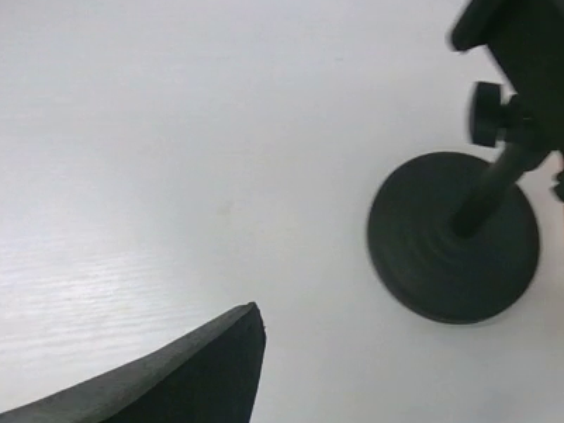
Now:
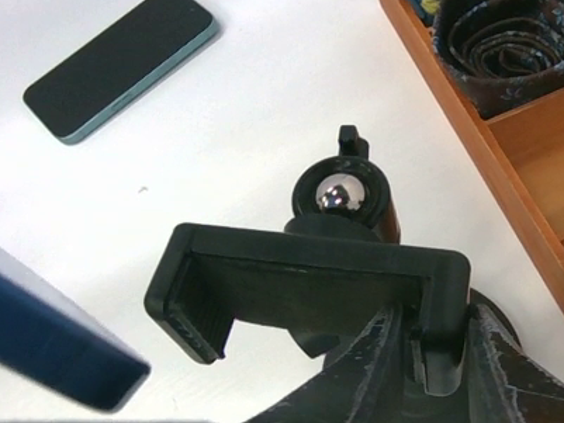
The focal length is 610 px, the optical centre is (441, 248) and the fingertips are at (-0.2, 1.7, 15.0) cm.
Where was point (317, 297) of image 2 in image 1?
[561, 75]
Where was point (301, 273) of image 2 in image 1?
out of view
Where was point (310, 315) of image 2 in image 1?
[542, 81]
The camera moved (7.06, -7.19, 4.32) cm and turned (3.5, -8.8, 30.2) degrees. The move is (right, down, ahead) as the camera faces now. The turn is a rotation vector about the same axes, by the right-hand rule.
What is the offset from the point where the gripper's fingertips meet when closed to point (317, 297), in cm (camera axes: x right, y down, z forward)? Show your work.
In image 1: (561, 75)
Lens distortion: small
Corrected for the turn = (561, 75) rotated by (-3.5, 8.8, -30.2) degrees = (557, 47)
Shift in y = 47 - 297 = -250 px
Pixels from centre = 47 - 248 = -201 px
Depth = (focal length · move down - pixels from centre · move ahead) / shift = (610 · (-7.19) - (-201) · 4.32) / (-250) = (-4385.9 - (-868.32)) / (-250) = -3517.58 / (-250) = 14.1 cm
Right of the camera = (x - centre x) · depth / focal length = (317 - 441) · 14.1 / 610 = -2.9 cm
Down from the camera = (y - centre y) · depth / focal length = (297 - 248) · 14.1 / 610 = 1.1 cm
From the fingertips = (right, down, depth) - fingertips = (-2.9, 1.1, 14.1) - (-0.2, 1.7, 15.0) = (-2.7, -0.6, -0.9) cm
Between the fingers? maybe
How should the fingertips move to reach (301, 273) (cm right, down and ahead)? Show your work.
In image 1: out of view, so can't triangulate
Depth by eye ≈ 13.9 cm
Right of the camera = (x - centre x) · depth / focal length = (301 - 441) · 13.9 / 610 = -3.2 cm
Down from the camera = (y - centre y) · depth / focal length = (273 - 248) · 13.9 / 610 = 0.6 cm
From the fingertips = (right, down, depth) - fingertips = (-3.2, 0.6, 13.9) - (-0.2, 1.7, 15.0) = (-3.0, -1.1, -1.1) cm
Between the fingers? maybe
